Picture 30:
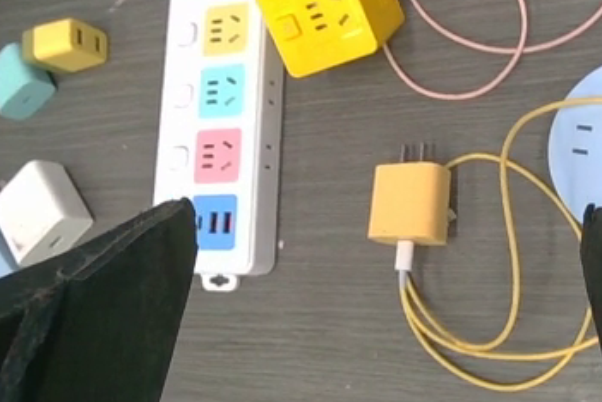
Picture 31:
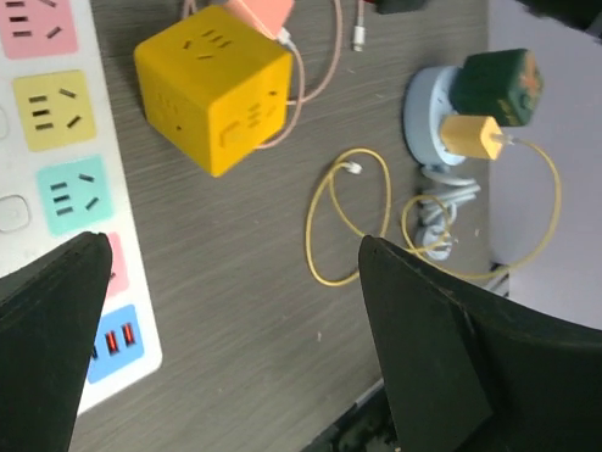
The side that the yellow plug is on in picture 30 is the right.
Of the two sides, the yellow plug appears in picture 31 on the right.
